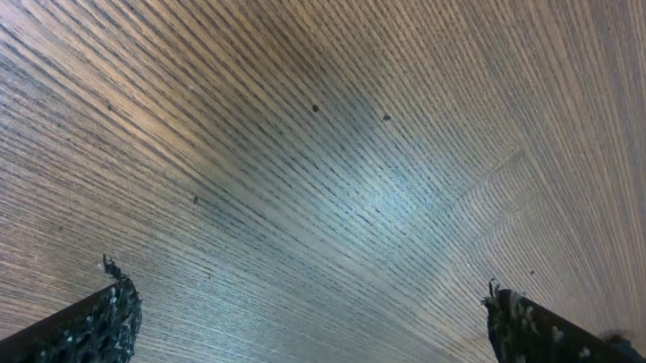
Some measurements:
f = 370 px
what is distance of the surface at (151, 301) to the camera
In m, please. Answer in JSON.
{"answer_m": 0.14}
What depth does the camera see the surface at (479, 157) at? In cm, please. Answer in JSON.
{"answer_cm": 16}
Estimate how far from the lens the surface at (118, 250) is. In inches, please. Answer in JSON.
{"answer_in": 5}
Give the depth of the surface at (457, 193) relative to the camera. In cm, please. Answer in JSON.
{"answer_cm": 17}
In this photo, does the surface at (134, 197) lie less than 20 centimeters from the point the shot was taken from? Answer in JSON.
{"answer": true}
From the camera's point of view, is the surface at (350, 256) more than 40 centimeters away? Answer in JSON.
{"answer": false}
